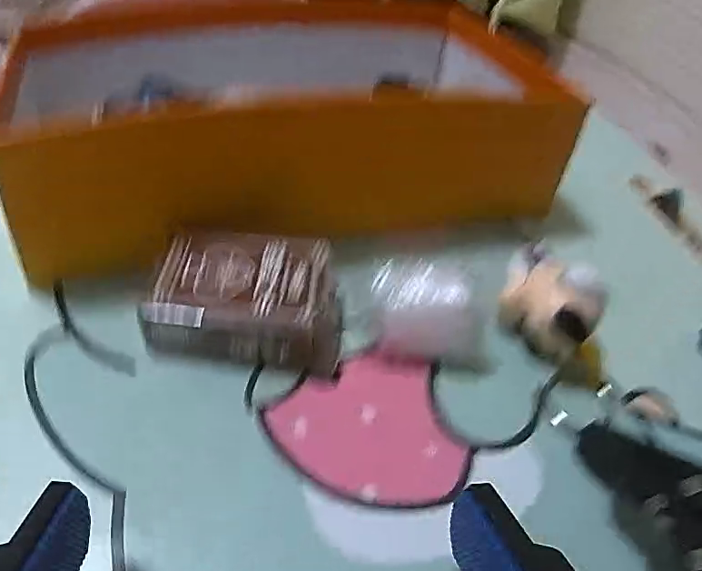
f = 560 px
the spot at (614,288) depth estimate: 9.8 inches.
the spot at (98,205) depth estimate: 6.7 inches.
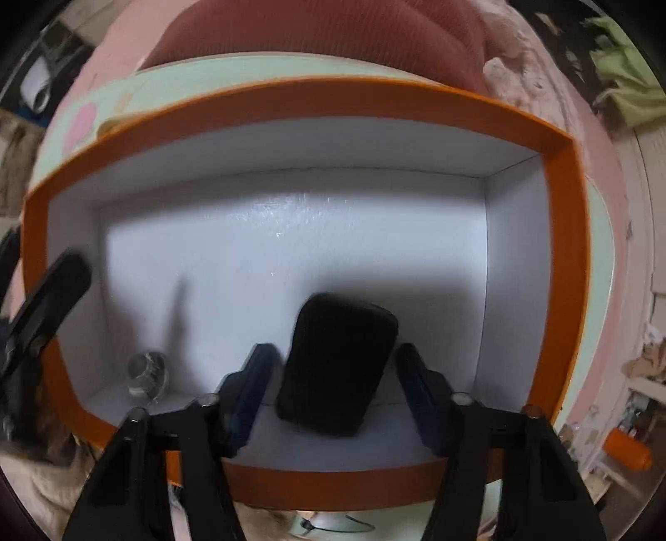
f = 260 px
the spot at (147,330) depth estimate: 4.7 inches.
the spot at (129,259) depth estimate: 4.6 inches.
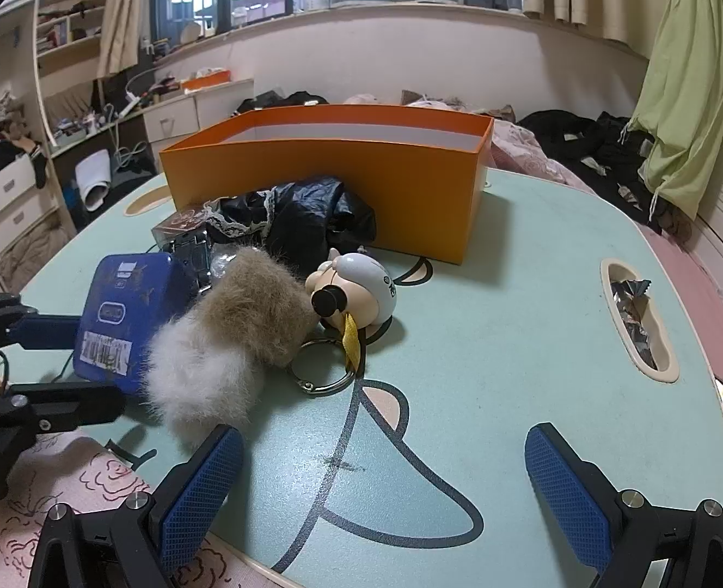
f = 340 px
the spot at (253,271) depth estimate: 4.9 inches.
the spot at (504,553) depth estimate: 3.0 inches.
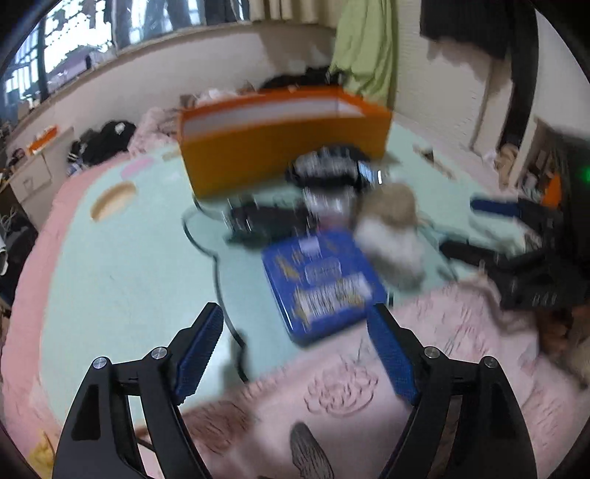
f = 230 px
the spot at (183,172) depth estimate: 10.0 inches.
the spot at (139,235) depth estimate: 7.5 inches.
